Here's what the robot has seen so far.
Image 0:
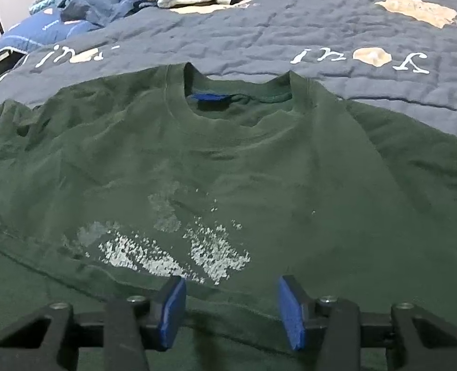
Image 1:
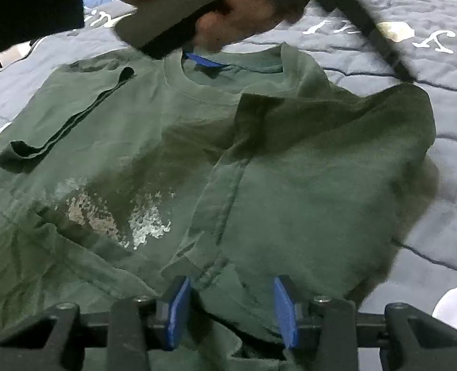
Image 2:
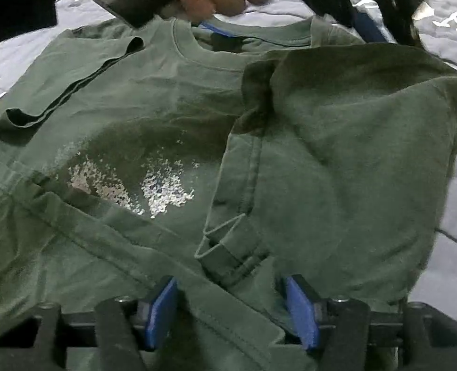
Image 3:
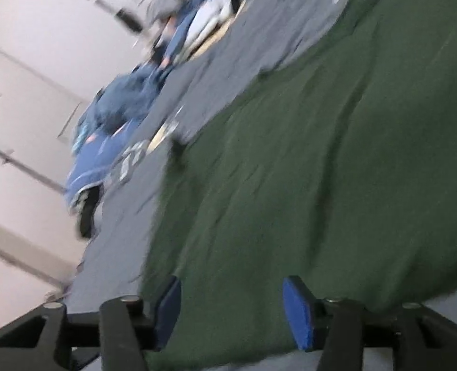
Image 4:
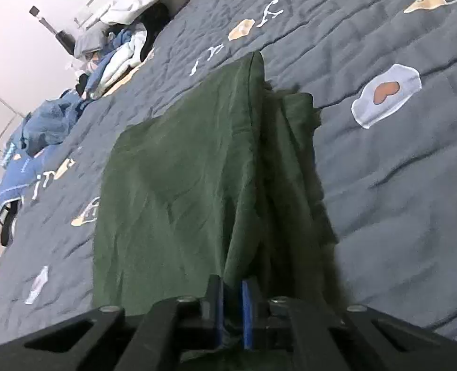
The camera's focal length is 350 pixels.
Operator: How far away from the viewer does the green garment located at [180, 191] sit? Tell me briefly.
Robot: It's roughly 28.4 centimetres from the lens.
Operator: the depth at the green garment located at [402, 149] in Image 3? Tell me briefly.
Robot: Depth: 18.9 centimetres.
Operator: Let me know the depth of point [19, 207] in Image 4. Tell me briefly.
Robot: That's 86.9 centimetres.
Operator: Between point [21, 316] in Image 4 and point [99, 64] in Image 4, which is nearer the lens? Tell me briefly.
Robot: Point [21, 316] in Image 4 is in front.
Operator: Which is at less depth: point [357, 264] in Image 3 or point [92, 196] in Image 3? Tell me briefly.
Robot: Point [357, 264] in Image 3 sits closer.
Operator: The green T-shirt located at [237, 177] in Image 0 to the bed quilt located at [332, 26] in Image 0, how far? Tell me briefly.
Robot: ~45.6 centimetres
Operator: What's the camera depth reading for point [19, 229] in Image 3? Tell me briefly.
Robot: Close to 176.8 centimetres.
